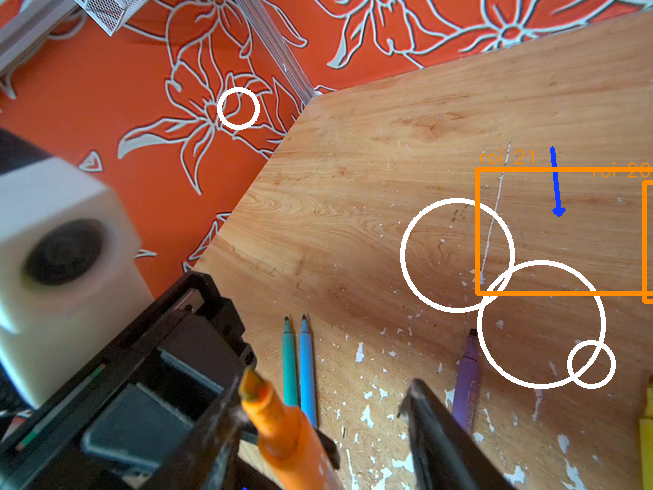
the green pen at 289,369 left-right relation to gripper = left
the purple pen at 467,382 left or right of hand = right
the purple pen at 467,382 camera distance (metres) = 0.218
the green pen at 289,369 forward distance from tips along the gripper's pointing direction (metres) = 0.161
